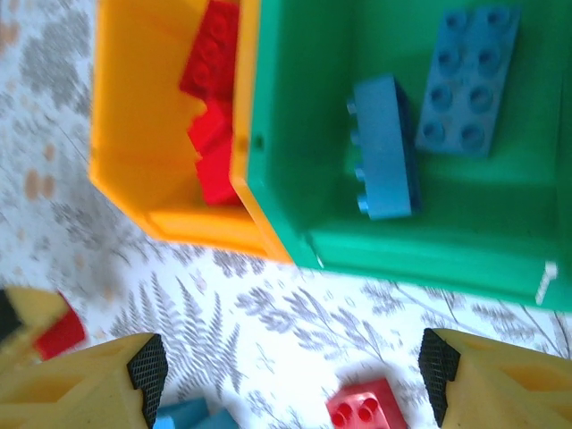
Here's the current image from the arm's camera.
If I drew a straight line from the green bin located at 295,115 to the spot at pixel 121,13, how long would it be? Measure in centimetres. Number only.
13.8
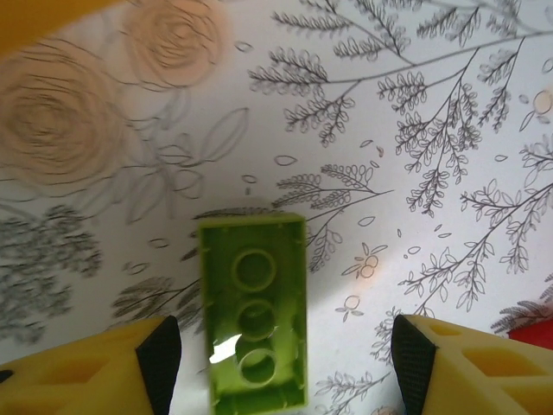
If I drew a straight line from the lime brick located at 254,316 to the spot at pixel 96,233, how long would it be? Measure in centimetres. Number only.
5.4
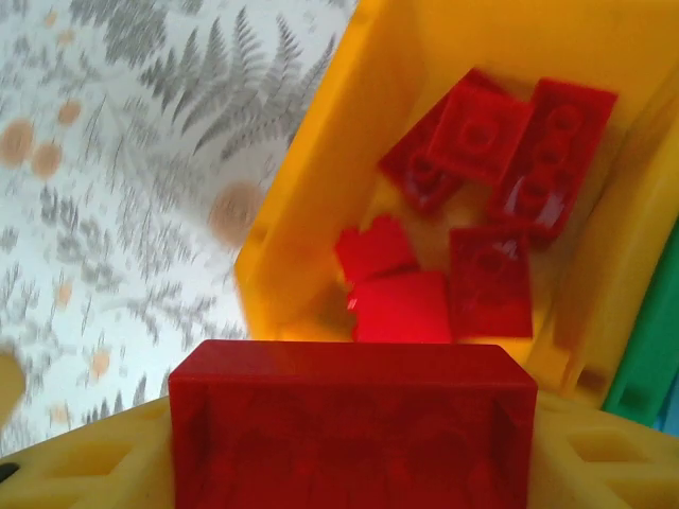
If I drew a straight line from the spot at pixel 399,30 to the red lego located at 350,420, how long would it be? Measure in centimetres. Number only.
15.8
